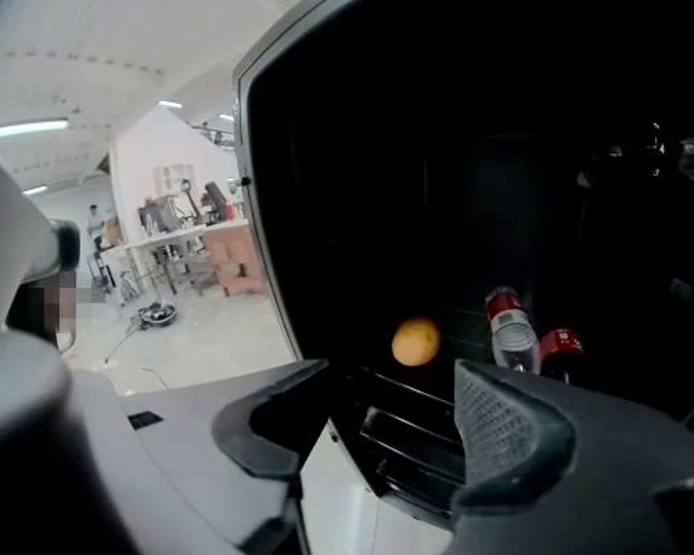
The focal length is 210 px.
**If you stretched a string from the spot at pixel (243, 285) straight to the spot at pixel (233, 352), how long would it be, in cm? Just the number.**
94.1

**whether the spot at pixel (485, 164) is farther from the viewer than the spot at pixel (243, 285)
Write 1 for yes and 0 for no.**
0

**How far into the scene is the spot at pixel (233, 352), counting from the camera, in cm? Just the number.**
166.7

